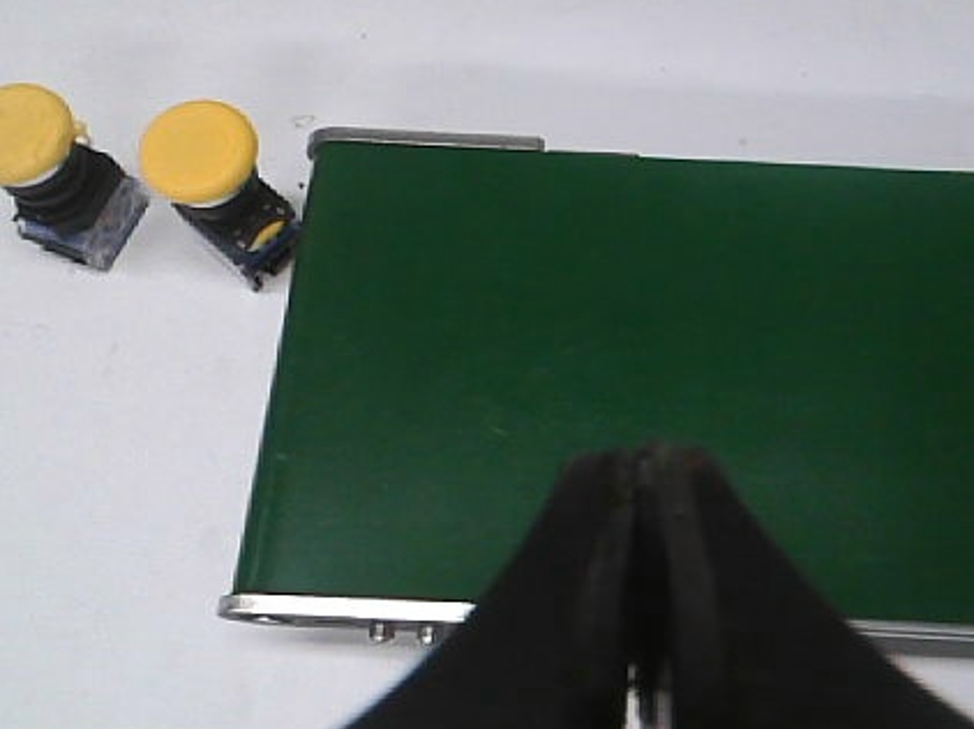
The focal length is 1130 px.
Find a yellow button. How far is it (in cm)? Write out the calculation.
Position in the image: (199, 146)
Endpoints: (159, 191), (239, 111)
Size in pixels = √((239 − 159)² + (191 − 111)²) = 113 px
Actual size ≈ 3.6 cm
Distance from the camera = focal length × actual size ÷ size in pixels = 1130 × 3.6 ÷ 113 = 36.0 cm
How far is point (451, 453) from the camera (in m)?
0.337
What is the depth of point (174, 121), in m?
0.374
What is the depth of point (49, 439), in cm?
40.4
